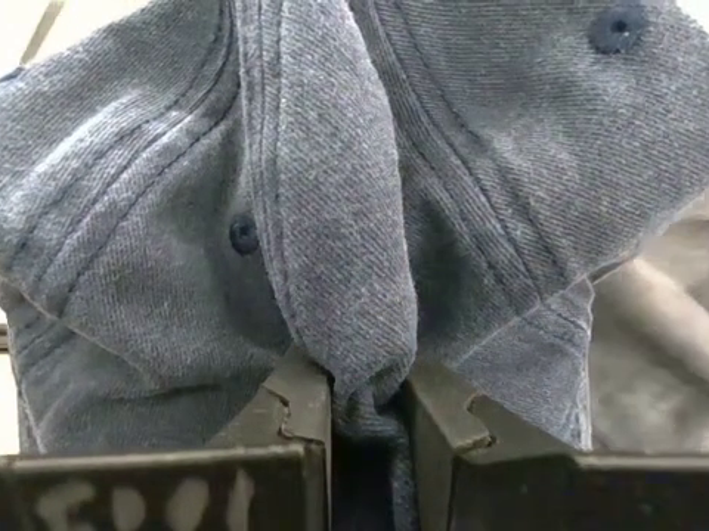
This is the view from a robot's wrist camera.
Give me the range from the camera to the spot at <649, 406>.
Approximately 16.3 cm.
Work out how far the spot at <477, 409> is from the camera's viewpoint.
Approximately 7.1 cm.
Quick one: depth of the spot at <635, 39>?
Approximately 9.4 cm.
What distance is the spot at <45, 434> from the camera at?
Approximately 10.1 cm.
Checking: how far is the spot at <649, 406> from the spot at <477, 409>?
Approximately 12.4 cm.
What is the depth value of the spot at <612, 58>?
Approximately 9.4 cm.
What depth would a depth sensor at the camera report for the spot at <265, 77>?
Approximately 8.6 cm.
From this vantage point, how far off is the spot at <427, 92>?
Approximately 9.8 cm.
